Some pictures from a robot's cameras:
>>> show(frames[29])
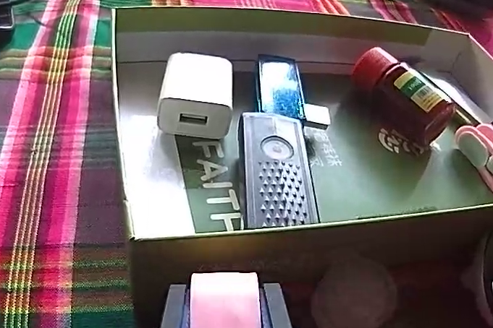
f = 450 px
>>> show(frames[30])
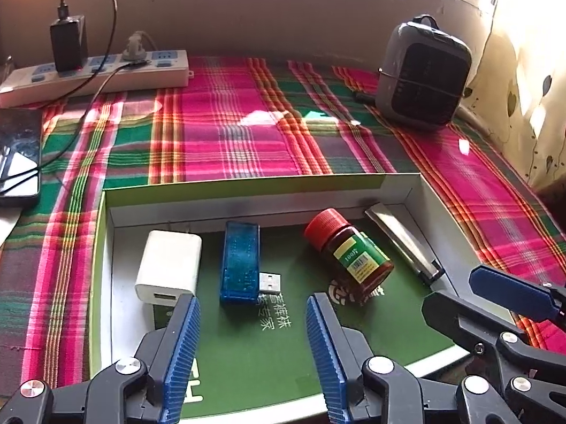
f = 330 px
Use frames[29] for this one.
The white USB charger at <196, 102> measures 1.3 in across.
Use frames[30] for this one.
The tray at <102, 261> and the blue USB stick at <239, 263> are 3.1 in apart.
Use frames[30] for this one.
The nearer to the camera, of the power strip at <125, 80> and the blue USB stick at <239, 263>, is the blue USB stick.
